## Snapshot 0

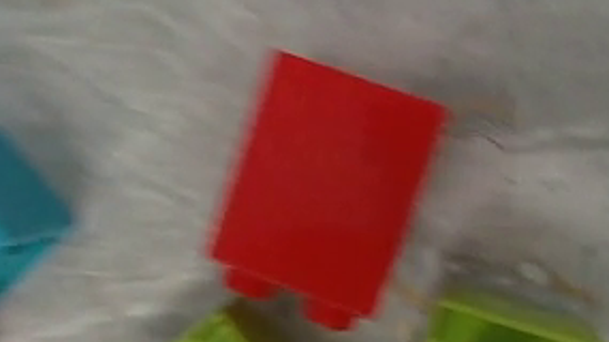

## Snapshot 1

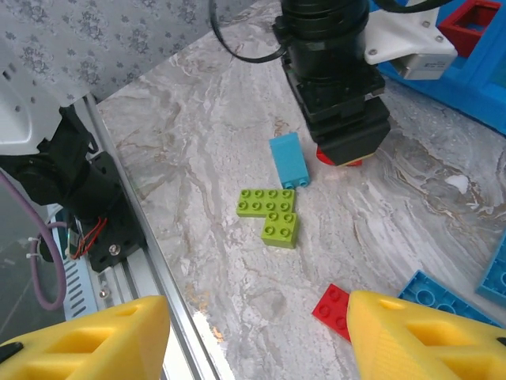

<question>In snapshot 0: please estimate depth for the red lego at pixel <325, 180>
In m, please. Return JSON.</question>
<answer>{"estimate_m": 0.141}</answer>
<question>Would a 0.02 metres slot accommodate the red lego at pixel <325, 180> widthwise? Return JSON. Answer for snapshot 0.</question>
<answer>{"estimate": false}</answer>
